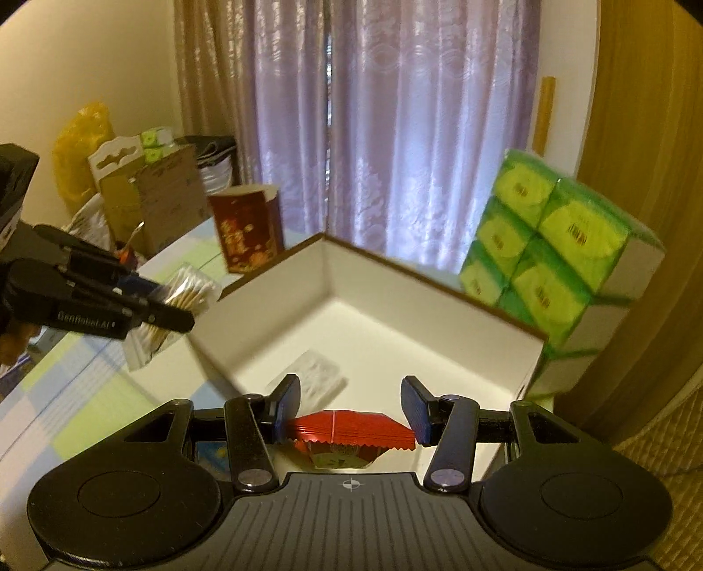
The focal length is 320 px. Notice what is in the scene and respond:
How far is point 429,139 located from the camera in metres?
1.21

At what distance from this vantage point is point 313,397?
1.238 ft

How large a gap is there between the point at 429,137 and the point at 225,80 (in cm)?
111.9

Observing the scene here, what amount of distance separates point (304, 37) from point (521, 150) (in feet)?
3.35

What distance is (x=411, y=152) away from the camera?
1287mm

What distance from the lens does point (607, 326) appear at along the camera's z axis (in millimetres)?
300

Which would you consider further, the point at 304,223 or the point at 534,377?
the point at 304,223

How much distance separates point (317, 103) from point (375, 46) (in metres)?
0.37

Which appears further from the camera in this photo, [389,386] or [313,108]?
[313,108]

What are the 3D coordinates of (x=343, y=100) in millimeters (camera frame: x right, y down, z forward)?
(-32, -872, 1216)

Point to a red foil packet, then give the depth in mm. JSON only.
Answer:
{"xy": [351, 428], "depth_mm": 110}

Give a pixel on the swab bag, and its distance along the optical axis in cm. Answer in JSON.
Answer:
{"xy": [189, 289], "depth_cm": 22.8}

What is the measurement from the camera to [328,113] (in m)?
1.26

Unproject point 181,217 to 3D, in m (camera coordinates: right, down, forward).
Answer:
(-0.756, -0.385, 1.293)

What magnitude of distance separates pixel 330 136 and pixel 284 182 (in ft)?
1.30

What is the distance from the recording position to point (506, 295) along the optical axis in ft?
1.39

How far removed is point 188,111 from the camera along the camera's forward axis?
1.54m

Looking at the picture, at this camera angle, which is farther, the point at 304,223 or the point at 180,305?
the point at 304,223

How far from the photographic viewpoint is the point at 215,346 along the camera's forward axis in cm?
39.6
